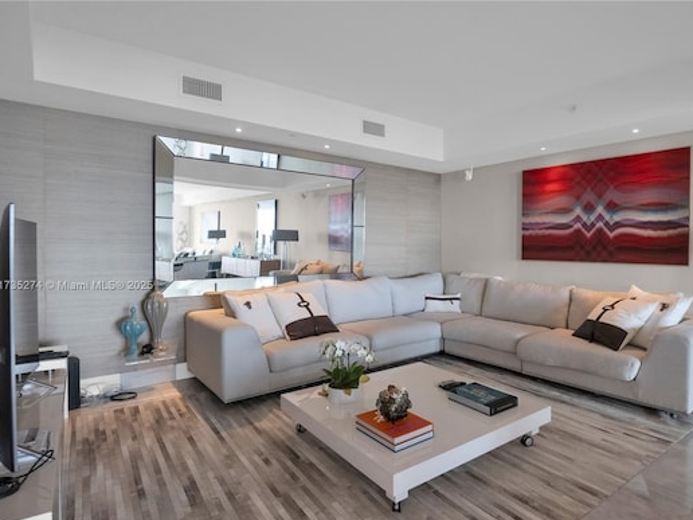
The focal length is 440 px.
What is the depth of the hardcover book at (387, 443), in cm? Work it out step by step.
Edge pixels: (358, 430), (433, 435)
Real span ≈ 38.7 cm
Span in the image = √((433 − 358)² + (435 − 430)²) = 75 px
Distance from the camera = focal length × real span ÷ span in the image = 440 × 38.7 ÷ 75 = 227.0 cm
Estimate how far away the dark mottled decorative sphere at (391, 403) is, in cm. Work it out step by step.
Edge pixels: (392, 384), (392, 422)
Real span ≈ 20.3 cm
Span in the image = 422 − 384 = 38 px
Distance from the camera = focal length × real span ÷ span in the image = 440 × 20.3 ÷ 38 = 235.1 cm
